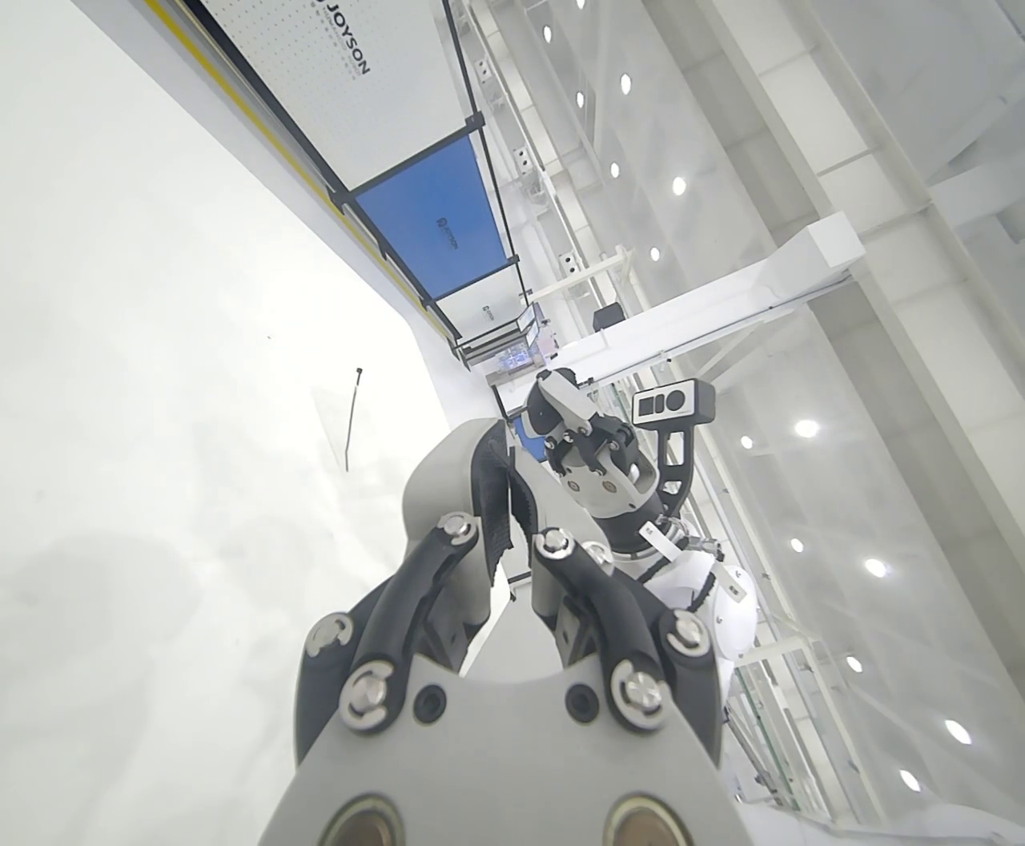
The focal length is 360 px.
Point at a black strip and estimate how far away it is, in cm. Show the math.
Pixel: (475, 122)
Endpoints: (355, 196), (482, 117)
Size in pixels = √((482 - 355)² + (196 - 117)²) = 150 px
Actual size ≈ 79.5 cm
Depth = focal length · actual size / size in pixels = 360 · 79.5 / 150 = 190.8 cm
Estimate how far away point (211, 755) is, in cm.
15.8
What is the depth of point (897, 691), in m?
3.13
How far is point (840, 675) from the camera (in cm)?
384.2
